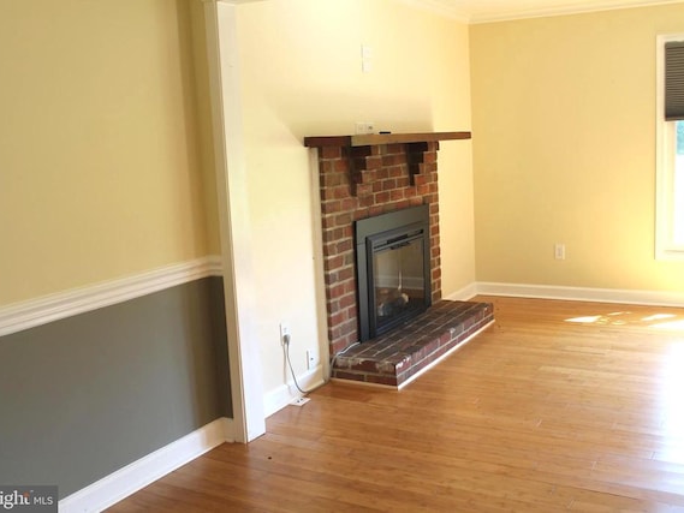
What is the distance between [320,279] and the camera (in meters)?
4.12

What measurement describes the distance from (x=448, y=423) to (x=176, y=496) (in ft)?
4.32

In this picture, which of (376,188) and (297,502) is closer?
(297,502)

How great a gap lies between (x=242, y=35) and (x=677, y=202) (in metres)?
3.67

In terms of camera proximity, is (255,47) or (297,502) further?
(255,47)

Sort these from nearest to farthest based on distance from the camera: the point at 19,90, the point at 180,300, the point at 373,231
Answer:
the point at 19,90 → the point at 180,300 → the point at 373,231

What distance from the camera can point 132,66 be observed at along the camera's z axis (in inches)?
115

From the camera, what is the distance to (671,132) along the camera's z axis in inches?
213

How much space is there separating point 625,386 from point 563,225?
2.26m

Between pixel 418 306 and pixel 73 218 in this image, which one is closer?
pixel 73 218

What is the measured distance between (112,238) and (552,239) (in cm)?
404

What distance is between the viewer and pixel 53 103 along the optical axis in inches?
103

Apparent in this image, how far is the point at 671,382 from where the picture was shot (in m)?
3.85

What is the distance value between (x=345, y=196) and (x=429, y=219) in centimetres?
123

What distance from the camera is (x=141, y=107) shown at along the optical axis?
2966 mm

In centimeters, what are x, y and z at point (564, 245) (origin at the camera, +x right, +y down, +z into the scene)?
(181, -9, 589)

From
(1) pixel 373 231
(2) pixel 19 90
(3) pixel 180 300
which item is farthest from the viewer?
(1) pixel 373 231

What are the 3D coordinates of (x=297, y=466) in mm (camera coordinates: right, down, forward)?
(-189, 896, 3115)

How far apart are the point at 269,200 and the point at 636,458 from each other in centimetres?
207

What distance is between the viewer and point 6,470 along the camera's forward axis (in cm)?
249

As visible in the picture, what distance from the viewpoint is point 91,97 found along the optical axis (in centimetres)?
275

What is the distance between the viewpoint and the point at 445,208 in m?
5.68

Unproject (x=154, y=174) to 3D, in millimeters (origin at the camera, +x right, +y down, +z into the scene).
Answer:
(-774, -337, 3033)
